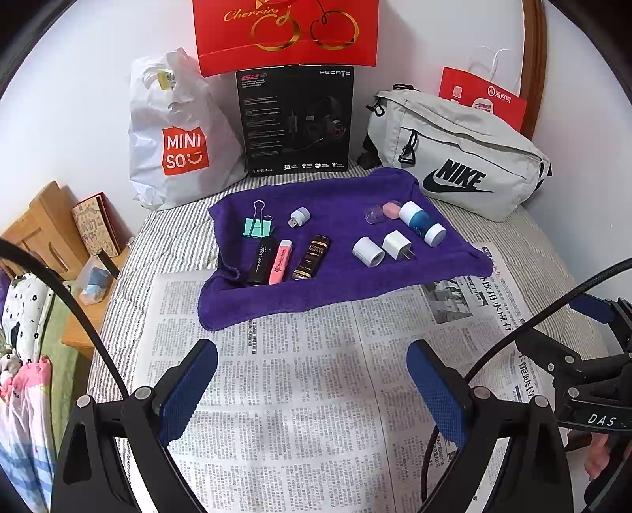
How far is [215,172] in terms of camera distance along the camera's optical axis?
1.293 feet

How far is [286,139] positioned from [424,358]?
450 millimetres

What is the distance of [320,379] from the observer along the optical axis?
22.3cm

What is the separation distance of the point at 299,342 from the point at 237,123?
1.377ft

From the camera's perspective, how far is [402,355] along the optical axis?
23.6cm

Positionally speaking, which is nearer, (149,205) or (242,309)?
(242,309)

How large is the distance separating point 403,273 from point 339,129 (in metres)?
0.314

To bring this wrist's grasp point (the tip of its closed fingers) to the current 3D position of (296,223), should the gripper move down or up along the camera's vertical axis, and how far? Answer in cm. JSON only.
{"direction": "up", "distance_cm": 11.0}

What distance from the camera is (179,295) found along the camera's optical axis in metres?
0.287

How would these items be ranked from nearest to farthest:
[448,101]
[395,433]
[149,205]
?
[395,433]
[448,101]
[149,205]

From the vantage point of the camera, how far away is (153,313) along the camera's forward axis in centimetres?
26.8

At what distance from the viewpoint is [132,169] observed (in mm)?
343

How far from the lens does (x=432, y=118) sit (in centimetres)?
33.0

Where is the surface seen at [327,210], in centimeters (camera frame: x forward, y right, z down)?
(38.6, 2.4, -10.5)

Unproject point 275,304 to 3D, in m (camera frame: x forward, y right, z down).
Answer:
(0.266, -0.041, 0.034)

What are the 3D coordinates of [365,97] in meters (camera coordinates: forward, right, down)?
(0.422, 0.117, -0.392)

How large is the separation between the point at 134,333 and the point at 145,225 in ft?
0.807

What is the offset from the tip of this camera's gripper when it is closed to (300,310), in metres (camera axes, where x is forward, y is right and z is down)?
(0.145, -0.013, 0.007)

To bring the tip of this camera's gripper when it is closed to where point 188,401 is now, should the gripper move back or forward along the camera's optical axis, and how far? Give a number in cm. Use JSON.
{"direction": "back", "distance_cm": 5.5}

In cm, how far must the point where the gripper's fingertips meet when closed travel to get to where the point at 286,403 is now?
11.9

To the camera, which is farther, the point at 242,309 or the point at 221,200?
the point at 221,200

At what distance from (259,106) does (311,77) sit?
10.7 cm

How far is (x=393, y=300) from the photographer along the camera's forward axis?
28.3 centimetres

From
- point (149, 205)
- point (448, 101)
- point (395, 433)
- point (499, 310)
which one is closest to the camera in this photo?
point (395, 433)

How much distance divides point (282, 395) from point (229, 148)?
413 millimetres

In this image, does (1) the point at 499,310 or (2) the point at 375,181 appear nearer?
(1) the point at 499,310

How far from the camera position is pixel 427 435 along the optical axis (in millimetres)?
177
